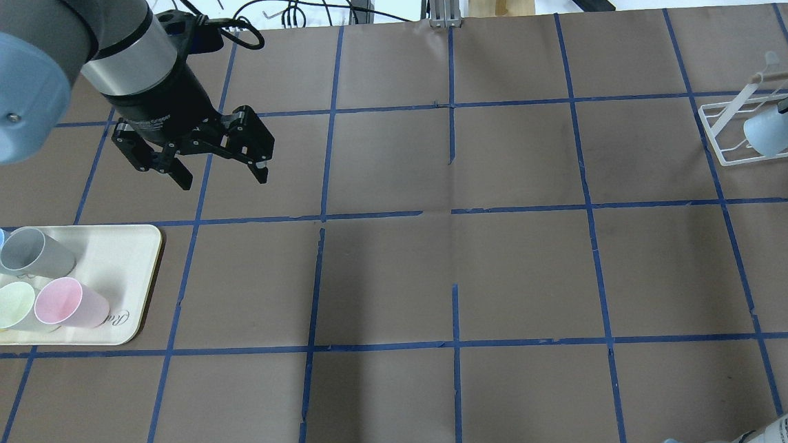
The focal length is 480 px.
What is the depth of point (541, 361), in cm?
76.8
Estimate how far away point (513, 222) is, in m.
0.867
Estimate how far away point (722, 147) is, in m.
0.903
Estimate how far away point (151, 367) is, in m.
0.796
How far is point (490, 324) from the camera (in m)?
0.796
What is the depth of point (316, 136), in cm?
96.9
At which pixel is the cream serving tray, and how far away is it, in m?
(122, 260), 0.874 m
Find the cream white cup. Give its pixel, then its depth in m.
(18, 300), 0.805 m
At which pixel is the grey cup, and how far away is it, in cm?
(27, 251), 84.3 cm
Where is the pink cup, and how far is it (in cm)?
(63, 300), 80.8 cm
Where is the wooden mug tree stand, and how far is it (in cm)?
(502, 0), 114.2 cm
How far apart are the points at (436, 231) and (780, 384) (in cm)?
59.2
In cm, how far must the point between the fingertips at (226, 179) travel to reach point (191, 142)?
9.1
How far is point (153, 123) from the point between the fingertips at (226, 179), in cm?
14.1
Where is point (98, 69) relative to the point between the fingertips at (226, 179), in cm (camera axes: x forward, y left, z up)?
-18.9, 1.6, 7.1
